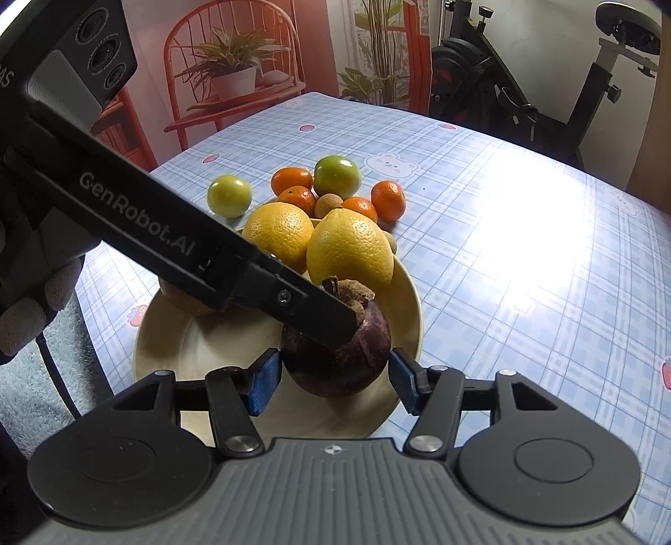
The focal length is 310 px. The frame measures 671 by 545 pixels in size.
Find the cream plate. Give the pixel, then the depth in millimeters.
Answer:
(413, 302), 194 millimeters

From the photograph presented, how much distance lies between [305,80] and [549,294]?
0.988 m

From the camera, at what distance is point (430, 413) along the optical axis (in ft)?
0.225

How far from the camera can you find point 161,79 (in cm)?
69.0

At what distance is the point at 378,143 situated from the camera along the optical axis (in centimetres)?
40.5

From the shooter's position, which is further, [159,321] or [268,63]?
[268,63]

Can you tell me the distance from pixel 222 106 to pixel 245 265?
967 mm

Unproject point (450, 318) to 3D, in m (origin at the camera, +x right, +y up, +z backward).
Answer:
(0.083, -0.029, -0.212)

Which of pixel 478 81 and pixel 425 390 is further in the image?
pixel 478 81

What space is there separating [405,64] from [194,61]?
74.0cm

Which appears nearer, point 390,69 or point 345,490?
point 345,490

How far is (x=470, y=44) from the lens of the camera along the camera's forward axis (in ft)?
2.761

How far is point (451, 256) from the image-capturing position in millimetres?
251

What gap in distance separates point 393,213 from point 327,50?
0.892 meters

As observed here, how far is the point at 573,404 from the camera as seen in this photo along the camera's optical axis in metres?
0.149

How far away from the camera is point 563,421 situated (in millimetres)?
53

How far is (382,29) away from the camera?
828mm

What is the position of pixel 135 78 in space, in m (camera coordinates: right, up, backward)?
(-0.584, 0.588, -0.646)
